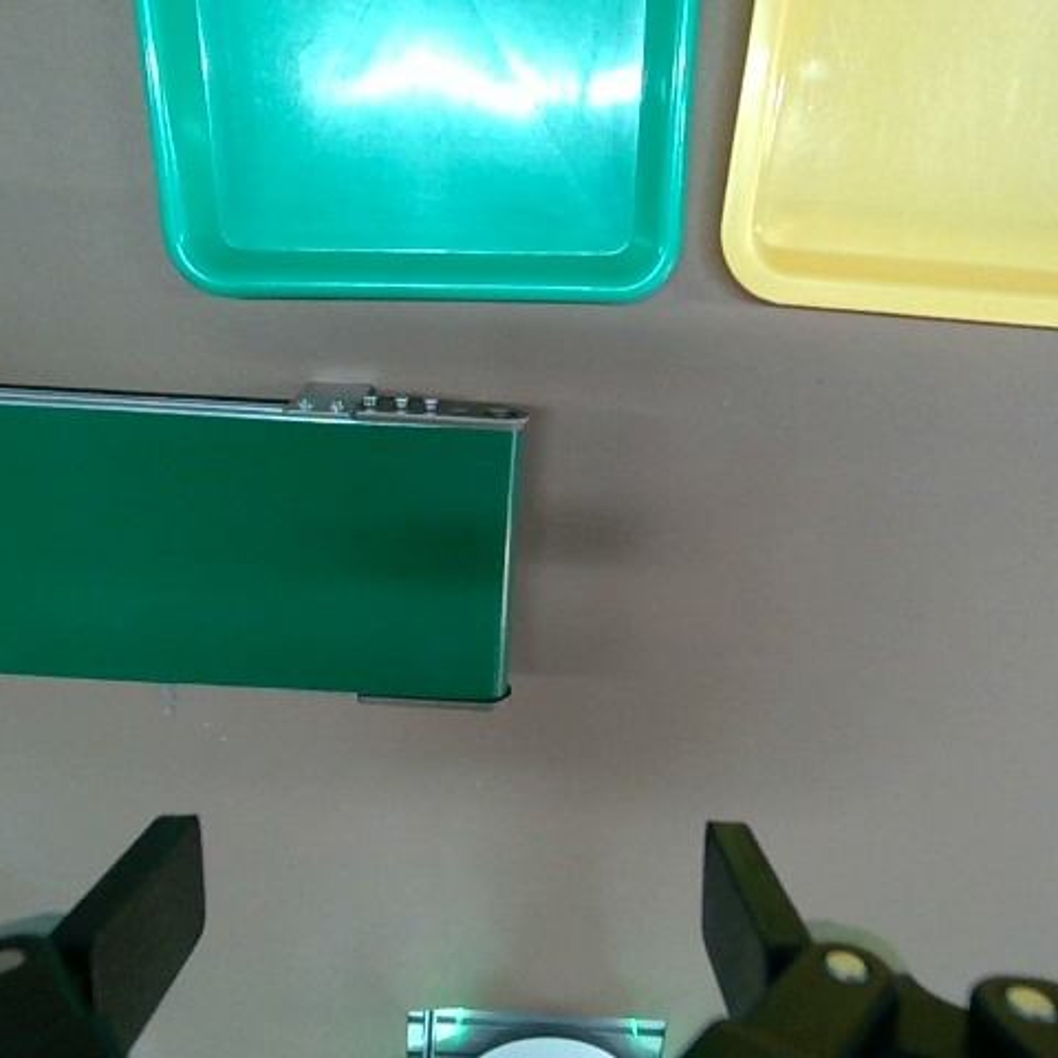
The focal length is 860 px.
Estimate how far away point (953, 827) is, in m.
0.569
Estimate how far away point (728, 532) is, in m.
0.491
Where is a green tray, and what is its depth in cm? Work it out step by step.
Pixel: (358, 148)
Edges: (155, 150), (686, 150)
Apparent size = 686 - 155 = 531 px
Actual size ~ 25.1 cm
Depth = focal length * actual size / apparent size = 860 * 25.1 / 531 = 40.7 cm
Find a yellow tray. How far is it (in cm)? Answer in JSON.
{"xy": [964, 159], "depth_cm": 41.7}
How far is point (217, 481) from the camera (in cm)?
41.3
